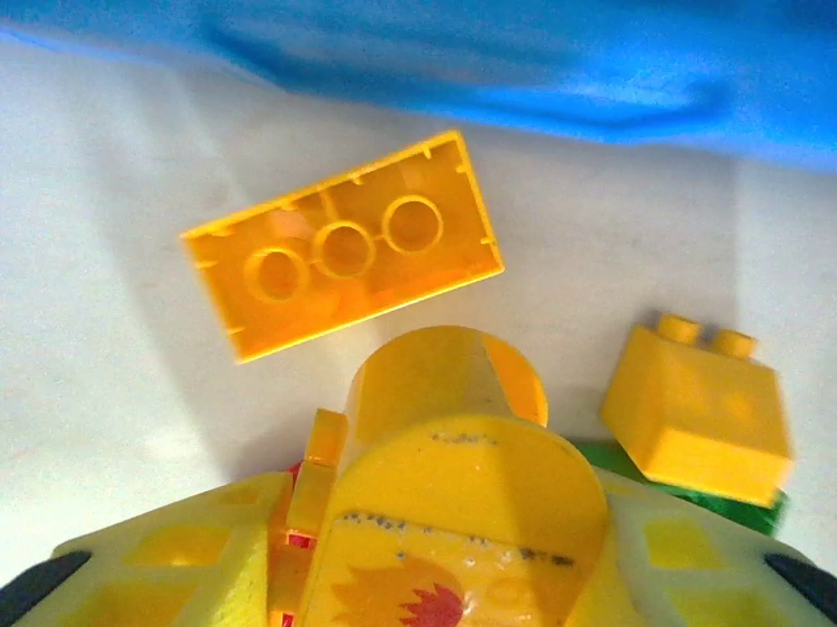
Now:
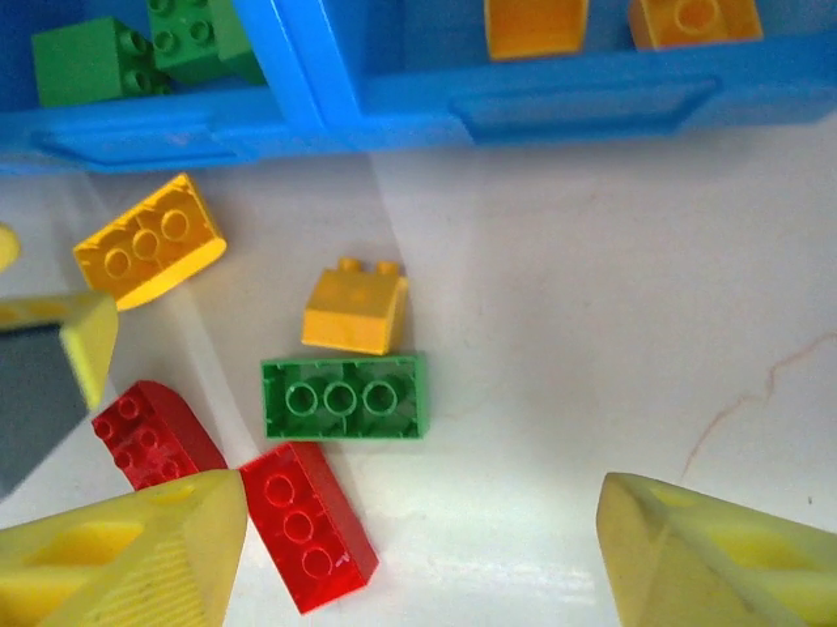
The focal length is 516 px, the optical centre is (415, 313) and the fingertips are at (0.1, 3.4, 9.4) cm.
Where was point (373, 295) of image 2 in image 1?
[757, 410]
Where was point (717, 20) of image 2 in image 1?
out of view
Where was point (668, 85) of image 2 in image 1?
out of view
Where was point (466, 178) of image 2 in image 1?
out of view
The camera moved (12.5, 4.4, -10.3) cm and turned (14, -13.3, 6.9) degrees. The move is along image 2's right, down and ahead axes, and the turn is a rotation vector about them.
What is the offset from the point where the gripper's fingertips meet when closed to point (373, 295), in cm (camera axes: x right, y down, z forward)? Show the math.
In image 1: (757, 410)
Lens distortion: small
Corrected for the turn = (757, 410) rotated by (-14, 13.3, -6.9) degrees = (1029, 525)
Disparity in x = 1029 - 373 = 656 px
Pixels from centre = 1029 - 415 = 614 px
Depth = (focal length * move right - pixels from centre * move ahead) / disparity = (516 * 12.5 - 614 * (-10.3)) / 656 = (6450 - (-6324.2)) / 656 = 12774.2 / 656 = 19.5 cm
Right of the camera = (x - centre x) * depth / focal length = (373 - 415) * 19.5 / 516 = -1.6 cm
Down from the camera = (y - centre y) * depth / focal length = (295 - 313) * 19.5 / 516 = -0.7 cm
From the fingertips = (right, down, depth) - fingertips = (-1.6, -0.7, 19.5) - (0.1, 3.4, 9.4) = (-1.7, -4.1, 10.1) cm
If I closed now, would that point be between the fingertips? no
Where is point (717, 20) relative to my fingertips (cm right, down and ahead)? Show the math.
In image 1: out of view, so can't triangulate
Depth by eye ≈ 16.6 cm
Right of the camera ≈ 9.8 cm
Down from the camera ≈ -9.6 cm
From the fingertips = (right, down, depth) - fingertips = (9.8, -9.6, 16.6) - (0.1, 3.4, 9.4) = (9.7, -13.0, 7.2) cm
If I closed now, would that point be between the fingertips? no
